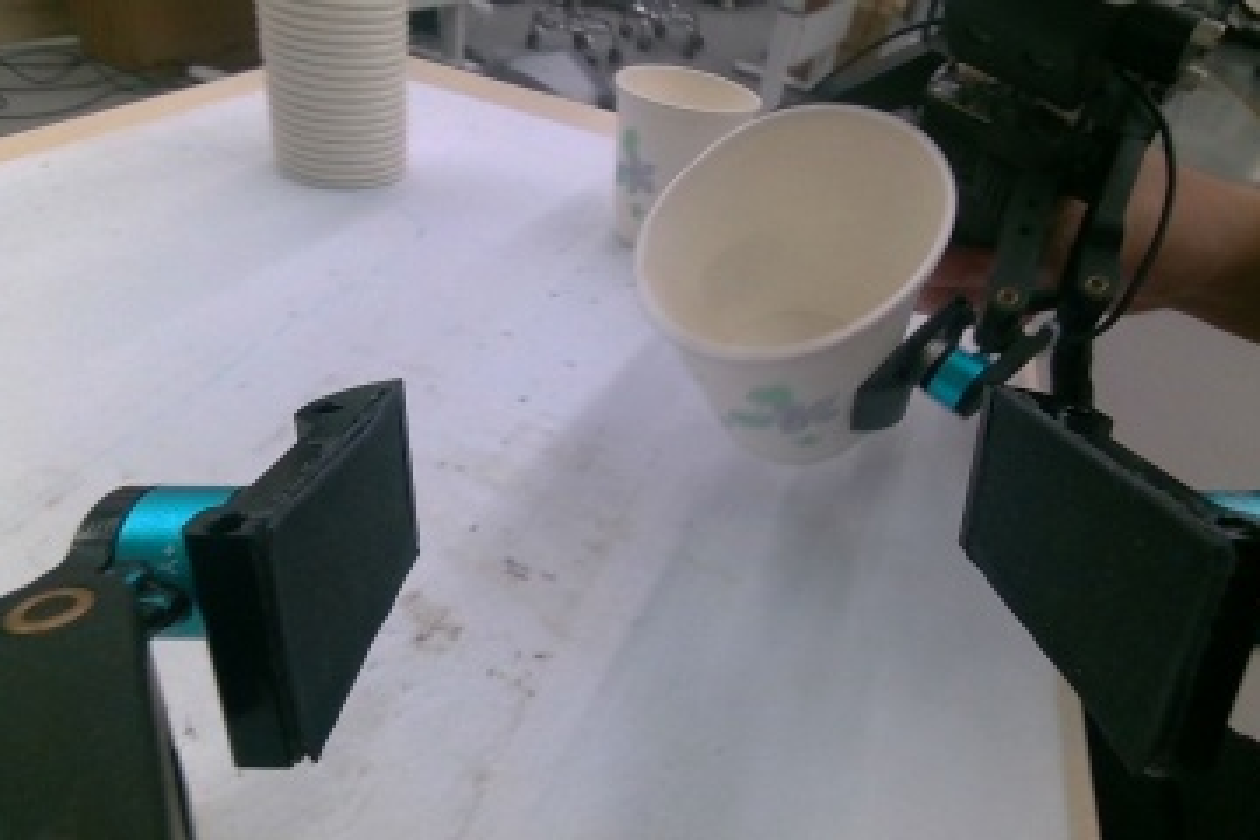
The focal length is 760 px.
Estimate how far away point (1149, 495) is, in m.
0.073
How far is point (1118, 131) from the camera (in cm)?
20.8
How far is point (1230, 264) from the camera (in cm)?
27.2
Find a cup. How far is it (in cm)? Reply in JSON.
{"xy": [789, 246], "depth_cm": 24.2}
